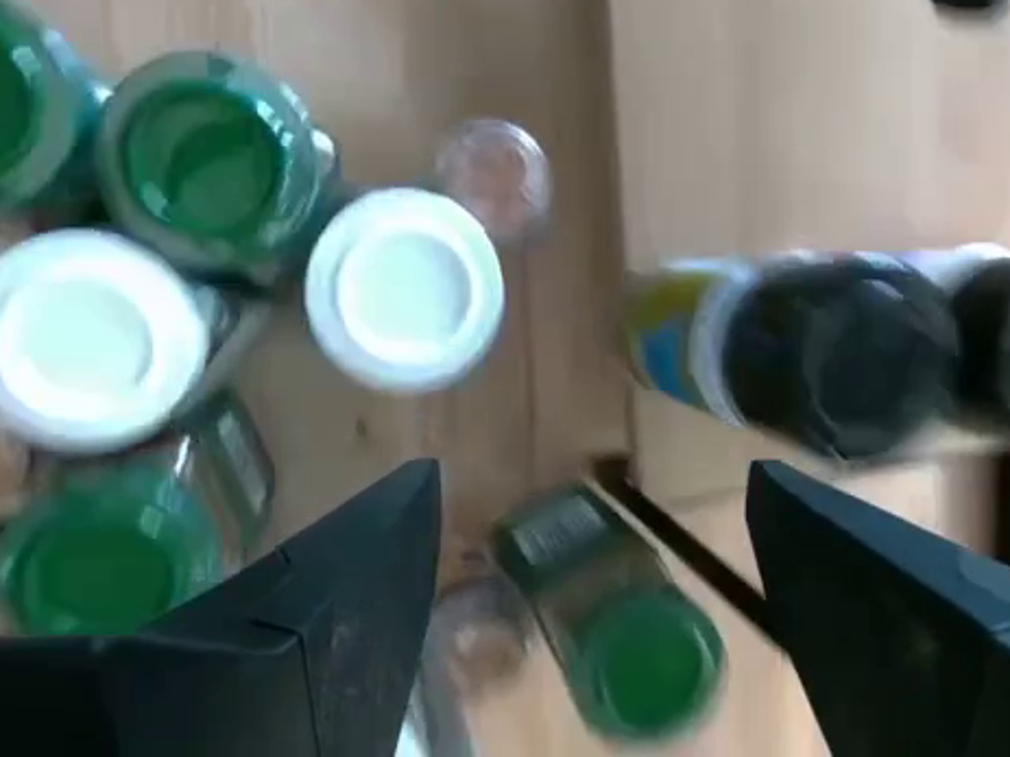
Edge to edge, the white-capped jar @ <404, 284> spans 4.5 centimetres.
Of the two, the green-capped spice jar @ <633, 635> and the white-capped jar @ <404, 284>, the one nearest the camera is the white-capped jar.
